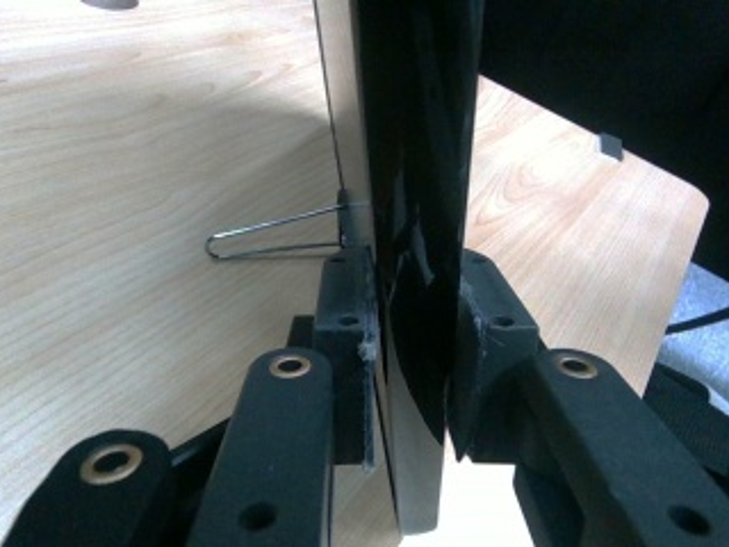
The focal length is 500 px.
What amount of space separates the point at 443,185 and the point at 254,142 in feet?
0.934

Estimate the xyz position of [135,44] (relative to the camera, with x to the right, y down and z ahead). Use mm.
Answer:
(-181, -181, 386)

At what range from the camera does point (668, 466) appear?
53 millimetres

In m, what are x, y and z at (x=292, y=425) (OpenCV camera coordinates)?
(-0.009, 0.019, 0.060)

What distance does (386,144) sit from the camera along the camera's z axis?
2.55 inches

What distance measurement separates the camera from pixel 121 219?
0.250 m

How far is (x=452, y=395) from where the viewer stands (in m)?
0.090

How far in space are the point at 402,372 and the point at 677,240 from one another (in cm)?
36.9

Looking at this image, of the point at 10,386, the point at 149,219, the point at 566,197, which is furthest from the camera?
the point at 566,197

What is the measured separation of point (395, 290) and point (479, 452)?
0.032 meters

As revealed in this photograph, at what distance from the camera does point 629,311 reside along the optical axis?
0.981 ft

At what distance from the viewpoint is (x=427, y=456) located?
105mm

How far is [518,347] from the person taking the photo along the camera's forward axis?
77 millimetres

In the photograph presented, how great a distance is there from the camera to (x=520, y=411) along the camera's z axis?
0.257ft

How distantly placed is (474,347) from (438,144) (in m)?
0.033

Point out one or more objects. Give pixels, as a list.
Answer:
- wire stand (274, 233)

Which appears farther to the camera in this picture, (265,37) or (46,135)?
(265,37)

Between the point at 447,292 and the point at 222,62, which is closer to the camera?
the point at 447,292
